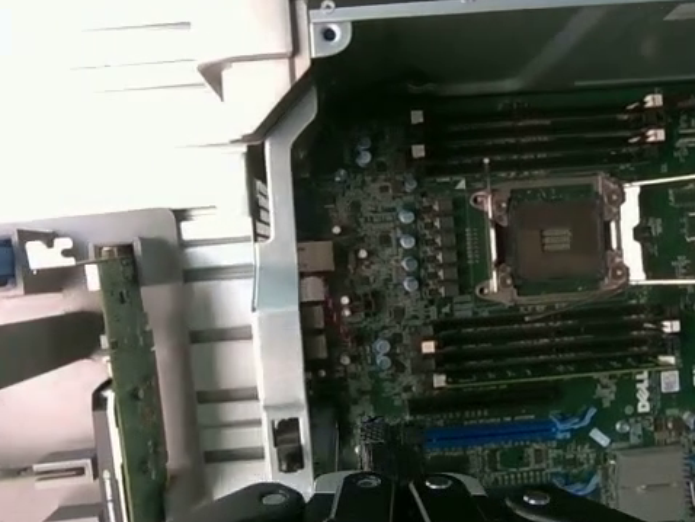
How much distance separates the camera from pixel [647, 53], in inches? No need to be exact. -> approx. 12 inches
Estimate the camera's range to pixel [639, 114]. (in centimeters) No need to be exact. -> approx. 34 centimeters
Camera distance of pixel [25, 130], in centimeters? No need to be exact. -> approx. 37 centimeters
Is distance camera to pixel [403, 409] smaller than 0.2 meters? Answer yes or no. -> no
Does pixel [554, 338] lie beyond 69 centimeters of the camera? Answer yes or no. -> no
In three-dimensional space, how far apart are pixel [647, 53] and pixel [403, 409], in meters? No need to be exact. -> approx. 0.24 meters
